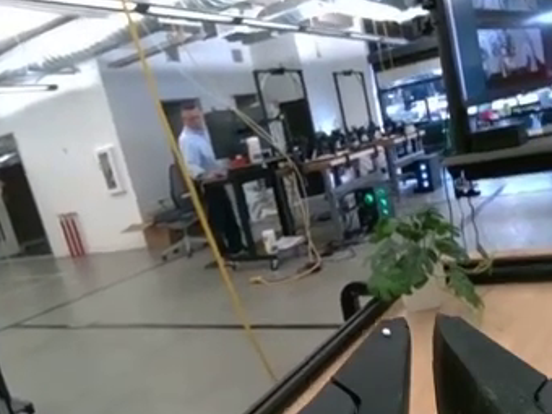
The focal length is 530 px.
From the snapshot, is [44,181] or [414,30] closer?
[414,30]

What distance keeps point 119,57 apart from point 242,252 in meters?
2.460

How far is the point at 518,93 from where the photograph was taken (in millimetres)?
1294

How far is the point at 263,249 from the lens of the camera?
16.130 ft

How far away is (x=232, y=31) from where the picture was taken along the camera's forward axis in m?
5.546

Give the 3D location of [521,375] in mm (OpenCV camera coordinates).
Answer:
(35, 24, 70)

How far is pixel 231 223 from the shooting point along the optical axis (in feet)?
16.493

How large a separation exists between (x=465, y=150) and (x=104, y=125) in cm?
522.4

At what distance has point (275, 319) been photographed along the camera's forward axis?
3.338 m

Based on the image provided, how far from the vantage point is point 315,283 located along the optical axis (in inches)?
153.14

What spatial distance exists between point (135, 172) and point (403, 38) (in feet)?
10.276

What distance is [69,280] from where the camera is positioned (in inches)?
214.55

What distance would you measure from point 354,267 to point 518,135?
2.995 m

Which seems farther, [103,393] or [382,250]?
[103,393]

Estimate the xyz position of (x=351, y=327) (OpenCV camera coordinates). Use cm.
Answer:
(9.8, 15.5, 66.4)

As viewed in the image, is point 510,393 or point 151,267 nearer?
point 510,393

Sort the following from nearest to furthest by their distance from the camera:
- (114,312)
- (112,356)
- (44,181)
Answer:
(112,356) → (114,312) → (44,181)

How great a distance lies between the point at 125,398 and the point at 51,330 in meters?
1.844

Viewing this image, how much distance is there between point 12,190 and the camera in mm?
6138

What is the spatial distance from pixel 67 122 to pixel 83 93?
36.1 centimetres

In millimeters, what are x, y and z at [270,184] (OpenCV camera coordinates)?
(-31, -197, 4774)

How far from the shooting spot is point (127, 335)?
3666 millimetres

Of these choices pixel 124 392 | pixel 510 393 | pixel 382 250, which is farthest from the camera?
pixel 124 392
